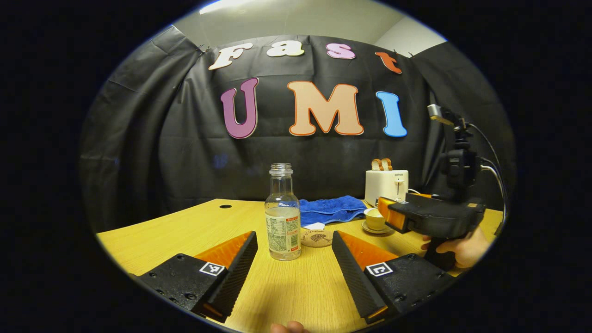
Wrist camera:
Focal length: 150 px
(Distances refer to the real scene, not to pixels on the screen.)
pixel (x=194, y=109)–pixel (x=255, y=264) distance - 89.4 cm
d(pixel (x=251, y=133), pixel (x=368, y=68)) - 84.5 cm
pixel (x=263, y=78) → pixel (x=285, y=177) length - 70.5 cm
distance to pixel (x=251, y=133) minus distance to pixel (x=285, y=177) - 40.4 cm
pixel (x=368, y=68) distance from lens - 62.7 cm
